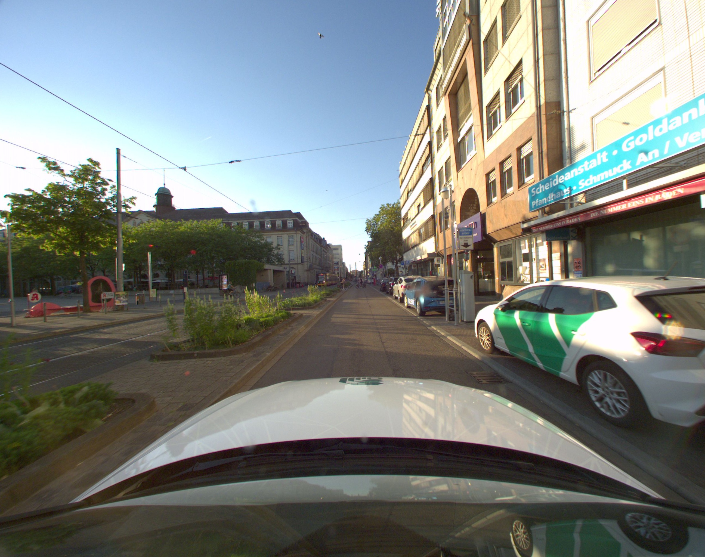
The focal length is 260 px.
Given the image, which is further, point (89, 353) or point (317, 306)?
point (317, 306)

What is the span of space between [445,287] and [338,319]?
13.5ft

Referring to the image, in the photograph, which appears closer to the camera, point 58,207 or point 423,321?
point 423,321

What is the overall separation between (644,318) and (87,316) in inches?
857

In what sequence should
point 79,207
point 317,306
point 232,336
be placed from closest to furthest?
1. point 232,336
2. point 317,306
3. point 79,207

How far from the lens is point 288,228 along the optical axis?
79330 mm

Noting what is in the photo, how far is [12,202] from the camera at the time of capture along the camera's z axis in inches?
618

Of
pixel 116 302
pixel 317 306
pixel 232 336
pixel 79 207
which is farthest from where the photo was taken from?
pixel 116 302

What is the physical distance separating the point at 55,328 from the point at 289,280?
48.7 m

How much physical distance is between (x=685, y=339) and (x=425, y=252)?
25.1m

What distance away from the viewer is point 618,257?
7789 mm

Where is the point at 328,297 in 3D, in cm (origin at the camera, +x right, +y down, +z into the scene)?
(-231, 163, 2087)

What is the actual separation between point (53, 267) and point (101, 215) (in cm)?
3831

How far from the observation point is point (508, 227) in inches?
477

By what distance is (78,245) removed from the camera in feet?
54.8

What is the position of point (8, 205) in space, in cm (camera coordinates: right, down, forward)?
(-2058, -416, 1555)

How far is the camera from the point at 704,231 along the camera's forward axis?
8.64 metres

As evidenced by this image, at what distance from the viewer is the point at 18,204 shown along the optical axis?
53.0 feet

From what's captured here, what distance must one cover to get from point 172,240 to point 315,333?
1757 inches

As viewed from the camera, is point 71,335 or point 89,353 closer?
point 89,353

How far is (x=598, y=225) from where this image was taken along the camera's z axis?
8.46 m

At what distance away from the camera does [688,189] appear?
15.7 feet

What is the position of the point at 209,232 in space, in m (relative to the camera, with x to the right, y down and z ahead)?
(-24.58, -7.34, 43.66)
